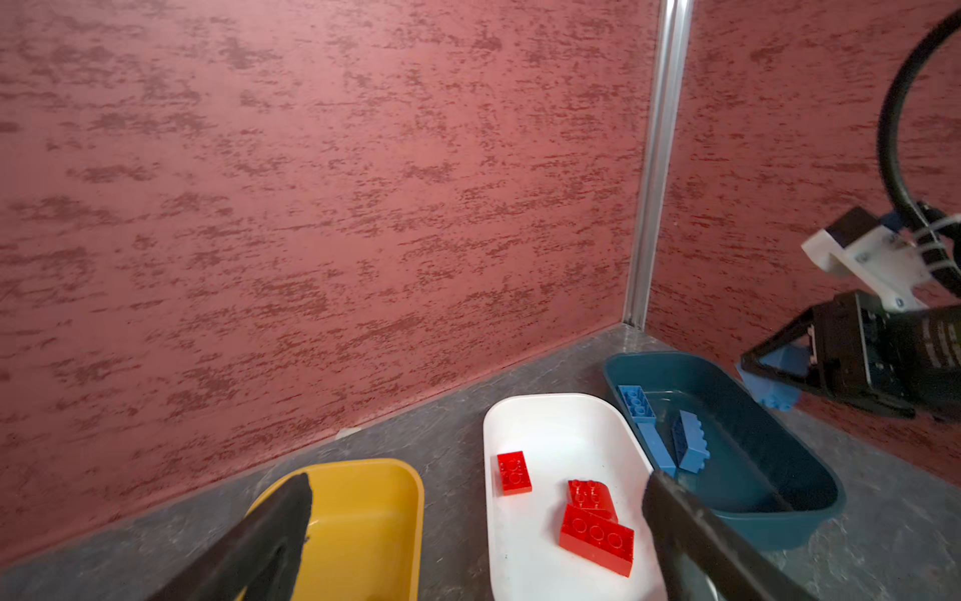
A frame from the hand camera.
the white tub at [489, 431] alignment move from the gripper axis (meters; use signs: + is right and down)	(0.018, 0.219)
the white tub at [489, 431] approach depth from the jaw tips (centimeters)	22.5
